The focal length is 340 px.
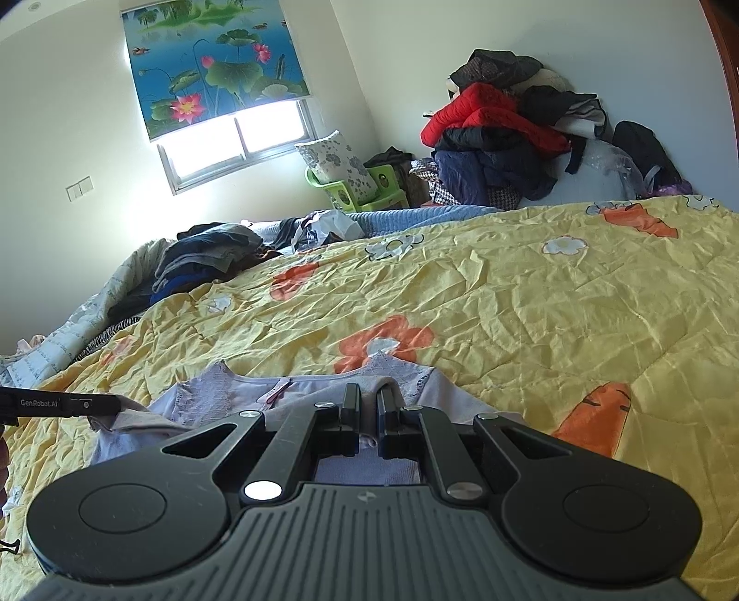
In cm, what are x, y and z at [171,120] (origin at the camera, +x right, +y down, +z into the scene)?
(-121.9, -119.0, 168.1)

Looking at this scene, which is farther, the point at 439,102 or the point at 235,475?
the point at 439,102

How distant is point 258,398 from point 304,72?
2665 mm

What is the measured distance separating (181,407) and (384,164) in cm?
220.5

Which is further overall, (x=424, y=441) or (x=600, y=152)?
(x=600, y=152)

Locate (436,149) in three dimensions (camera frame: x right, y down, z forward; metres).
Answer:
(0.338, -0.744, 1.462)

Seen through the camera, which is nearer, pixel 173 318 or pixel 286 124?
pixel 173 318

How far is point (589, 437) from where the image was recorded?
160mm

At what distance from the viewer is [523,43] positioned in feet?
4.41

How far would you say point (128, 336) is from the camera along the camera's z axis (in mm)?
570

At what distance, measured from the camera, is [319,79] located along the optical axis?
223.2cm

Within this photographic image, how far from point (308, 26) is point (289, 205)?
1.57 m

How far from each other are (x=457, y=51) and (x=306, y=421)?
2.37 m

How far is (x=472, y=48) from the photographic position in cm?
158.4

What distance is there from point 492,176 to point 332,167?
112.7 centimetres

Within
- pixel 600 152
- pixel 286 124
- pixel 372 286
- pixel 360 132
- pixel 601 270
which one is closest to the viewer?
pixel 601 270

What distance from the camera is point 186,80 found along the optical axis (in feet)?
5.44

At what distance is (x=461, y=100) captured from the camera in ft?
4.04

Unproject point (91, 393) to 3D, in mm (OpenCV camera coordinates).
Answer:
(-439, 135, 412)

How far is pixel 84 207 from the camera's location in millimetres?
1473

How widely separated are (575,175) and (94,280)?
2.58 metres

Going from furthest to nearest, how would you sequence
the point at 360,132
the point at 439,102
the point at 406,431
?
the point at 360,132 > the point at 439,102 > the point at 406,431

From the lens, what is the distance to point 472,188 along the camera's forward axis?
1.27 m
